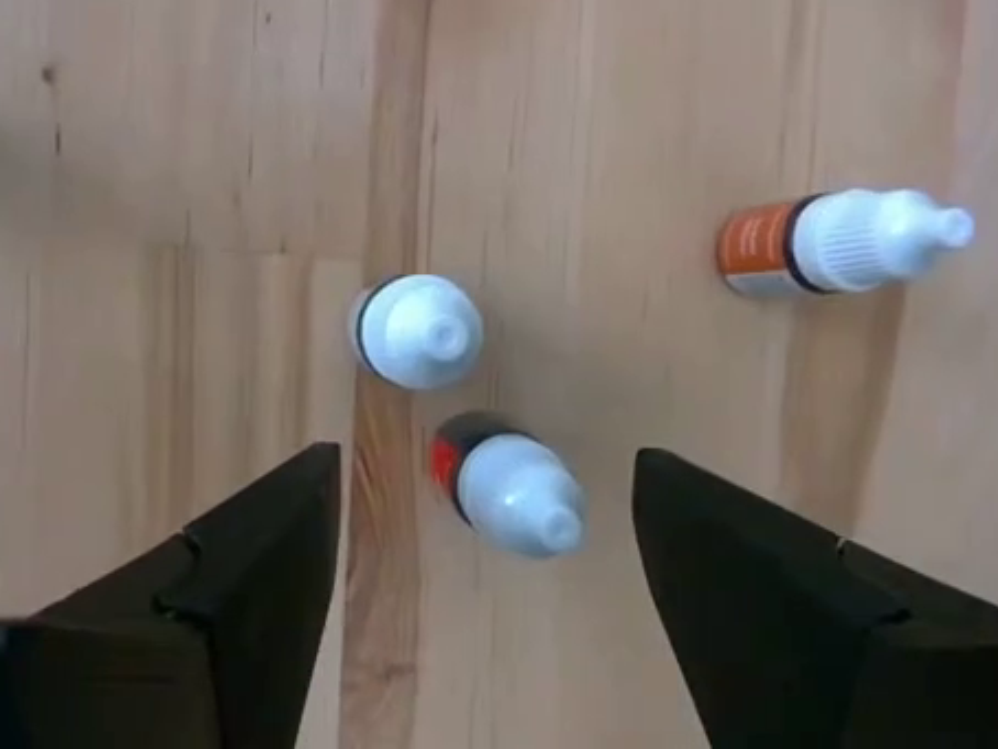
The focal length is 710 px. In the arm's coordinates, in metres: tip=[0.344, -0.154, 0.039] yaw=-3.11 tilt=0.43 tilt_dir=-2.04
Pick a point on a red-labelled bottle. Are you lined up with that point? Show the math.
Red-labelled bottle: at (502, 482)
Going straight down, the gripper lands at: (502, 485)
Gap right in the image ≈ -0.001 m
Gap up in the image ≈ 0.001 m
Image right, in the arm's axes = (cos(yaw), sin(yaw)) = (cos(-3.11), sin(-3.11)) = (-1.000, -0.032)
Image up, in the arm's axes = (-sin(yaw), cos(yaw)) = (0.032, -1.000)
Move = gap right × image right + gap up × image up = -0.001 × (-1.000, -0.032) + 0.001 × (0.032, -1.000) = (0.001, -0.001) m
New position = tip + move = (0.344, -0.154) + (0.001, -0.001) = (0.345, -0.155) m
Distance to move = √(0.001² + (-0.001)²) = 0.001 m
Lined up (within 0.02 m)? 0.001 < 0.02, so yes
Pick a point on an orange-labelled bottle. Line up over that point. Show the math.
Orange-labelled bottle: at (838, 240)
Going straight down, the gripper lands at: (502, 485)
Gap right in the image ≈ 0.058 m
Gap up in the image ≈ 0.039 m
Image right, in the arm's axes = (cos(yaw), sin(yaw)) = (cos(-3.11), sin(-3.11)) = (-1.000, -0.032)
Image up, in the arm's axes = (-sin(yaw), cos(yaw)) = (0.032, -1.000)
Move = gap right × image right + gap up × image up = 0.058 × (-1.000, -0.032) + 0.039 × (0.032, -1.000) = (-0.057, -0.041) m
New position = tip + move = (0.344, -0.154) + (-0.057, -0.041) = (0.287, -0.195) m
Distance to move = √((-0.057)² + (-0.041)²) = 0.070 m
Lined up before moving (within 0.02 m)? 0.070 ≥ 0.02, so no
